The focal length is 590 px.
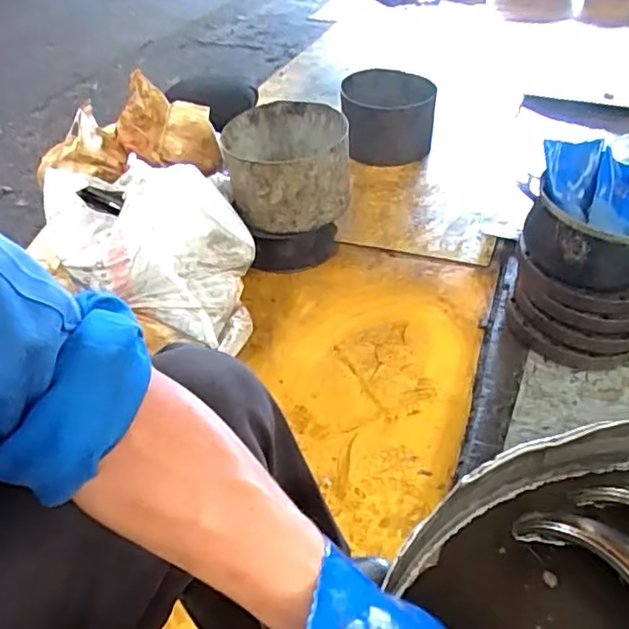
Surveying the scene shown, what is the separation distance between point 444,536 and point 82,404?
34.1 cm

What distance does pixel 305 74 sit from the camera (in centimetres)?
214.4

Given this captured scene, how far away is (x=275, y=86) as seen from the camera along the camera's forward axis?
6.996 feet

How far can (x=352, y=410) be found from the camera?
3.575ft

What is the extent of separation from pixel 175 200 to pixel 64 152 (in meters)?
0.25

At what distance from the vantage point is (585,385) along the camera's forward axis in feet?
3.50

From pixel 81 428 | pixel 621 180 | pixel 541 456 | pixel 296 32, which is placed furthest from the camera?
pixel 296 32

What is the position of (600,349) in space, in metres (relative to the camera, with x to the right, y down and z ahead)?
(0.508, 0.062, 1.047)

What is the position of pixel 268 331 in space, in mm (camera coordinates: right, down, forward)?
(-98, 37, 1258)

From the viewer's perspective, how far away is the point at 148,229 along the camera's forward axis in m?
1.13

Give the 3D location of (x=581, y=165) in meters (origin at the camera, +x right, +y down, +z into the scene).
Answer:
(0.471, -0.263, 1.037)

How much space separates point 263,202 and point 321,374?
0.40 metres

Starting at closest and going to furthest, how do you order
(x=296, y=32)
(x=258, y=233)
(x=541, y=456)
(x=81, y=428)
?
1. (x=81, y=428)
2. (x=541, y=456)
3. (x=258, y=233)
4. (x=296, y=32)

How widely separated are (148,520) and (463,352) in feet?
3.00

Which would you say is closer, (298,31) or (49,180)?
(49,180)

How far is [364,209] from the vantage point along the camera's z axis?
159.7 centimetres

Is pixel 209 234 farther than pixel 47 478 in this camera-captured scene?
Yes

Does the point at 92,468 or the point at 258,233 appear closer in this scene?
the point at 92,468

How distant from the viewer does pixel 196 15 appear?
260.7 centimetres

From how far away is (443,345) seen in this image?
3.895 feet

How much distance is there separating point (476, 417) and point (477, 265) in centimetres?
46.0

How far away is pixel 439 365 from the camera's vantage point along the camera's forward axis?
3.782 feet

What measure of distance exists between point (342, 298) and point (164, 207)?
0.43 m
